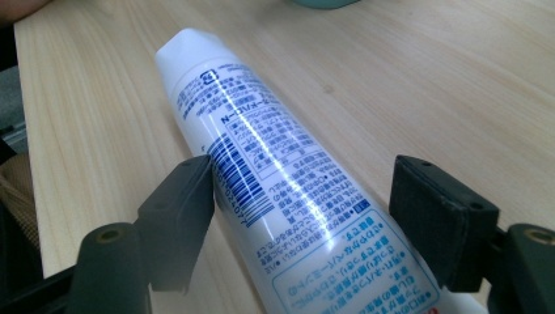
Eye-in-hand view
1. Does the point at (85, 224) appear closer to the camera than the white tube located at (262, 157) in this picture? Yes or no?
no
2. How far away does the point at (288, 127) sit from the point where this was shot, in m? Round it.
That's 0.10 m.
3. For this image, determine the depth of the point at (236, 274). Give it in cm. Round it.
The depth is 11 cm.
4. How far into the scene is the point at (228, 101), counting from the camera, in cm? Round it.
Depth: 11 cm.
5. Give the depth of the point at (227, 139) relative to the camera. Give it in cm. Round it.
10 cm or so.
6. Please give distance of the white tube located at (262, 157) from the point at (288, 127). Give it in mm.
I'd say 14 mm.
